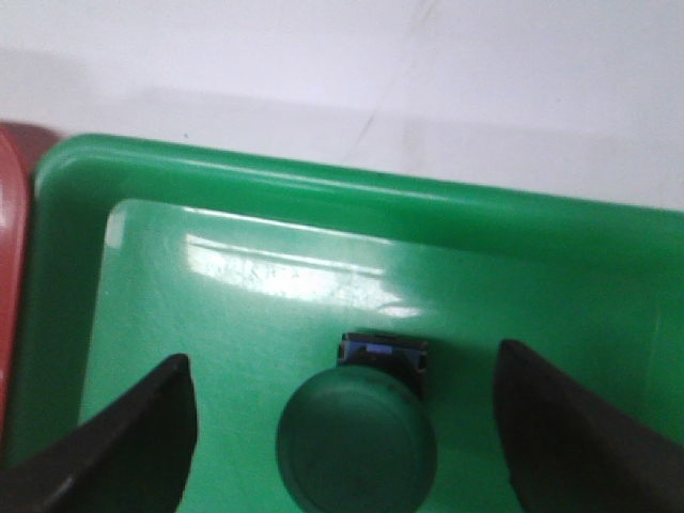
Seen from the camera, the green button lies at a depth of 121 mm.
Lining the jaws up with the green button requires a translation of 1 mm to the right and 15 mm down.
